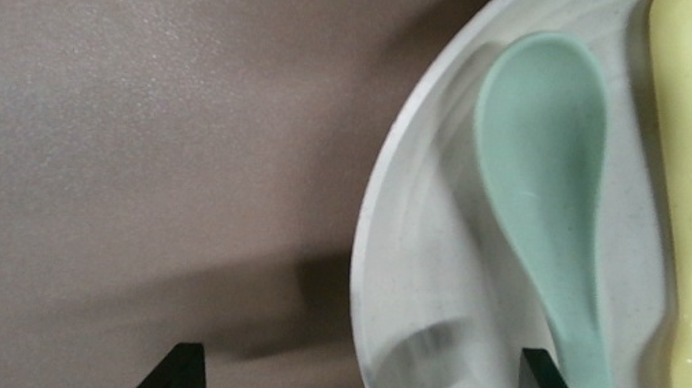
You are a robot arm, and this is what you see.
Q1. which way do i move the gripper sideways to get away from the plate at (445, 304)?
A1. Left

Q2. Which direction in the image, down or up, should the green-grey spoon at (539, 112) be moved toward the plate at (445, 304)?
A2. Down

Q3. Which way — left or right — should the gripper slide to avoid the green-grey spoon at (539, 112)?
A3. Left

